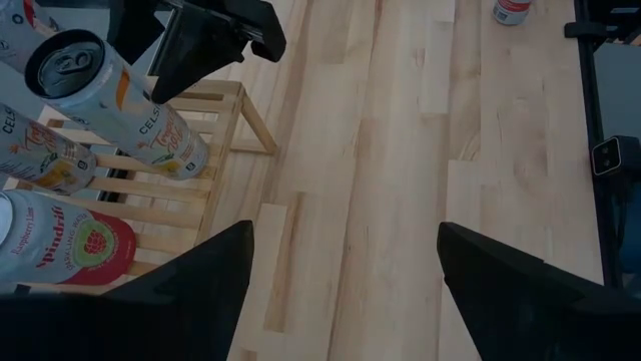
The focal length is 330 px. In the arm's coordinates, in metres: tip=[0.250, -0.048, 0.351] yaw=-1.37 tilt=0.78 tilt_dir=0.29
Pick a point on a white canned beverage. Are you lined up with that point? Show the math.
White canned beverage: at (45, 159)
Where the gripper would land if lowered vertically: (357, 307)
Offset right in the image ≈ -0.287 m
Offset up in the image ≈ 0.119 m
Image right, in the arm's axes = (cos(yaw), sin(yaw)) = (cos(-1.37), sin(-1.37)) = (0.199, -0.980)
Image up, in the arm's axes = (-sin(yaw), cos(yaw)) = (0.980, 0.199)
Move = offset right * image right + offset up * image up = -0.287 * (0.199, -0.980) + 0.119 * (0.980, 0.199) = (0.060, 0.305) m
Goal = tip + move = (0.250, -0.048) + (0.060, 0.305) = (0.310, 0.257) m
Distance to move = sqrt(0.060^2 + 0.305^2) = 0.311 m
Lined up (within 0.02 m)? 0.311 >= 0.02, so no
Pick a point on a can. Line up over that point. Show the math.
Can: at (78, 75)
Where the gripper would land if lowered vertically: (357, 307)
Offset right in the image ≈ -0.173 m
Offset up in the image ≈ 0.123 m
Image right, in the arm's axes = (cos(yaw), sin(yaw)) = (cos(-1.37), sin(-1.37)) = (0.199, -0.980)
Image up, in the arm's axes = (-sin(yaw), cos(yaw)) = (0.980, 0.199)
Move = offset right * image right + offset up * image up = -0.173 * (0.199, -0.980) + 0.123 * (0.980, 0.199) = (0.086, 0.194) m
Goal = tip + move = (0.250, -0.048) + (0.086, 0.194) = (0.336, 0.146) m
Distance to move = sqrt(0.086^2 + 0.194^2) = 0.212 m
Lined up before moving (within 0.02 m)? 0.212 >= 0.02, so no
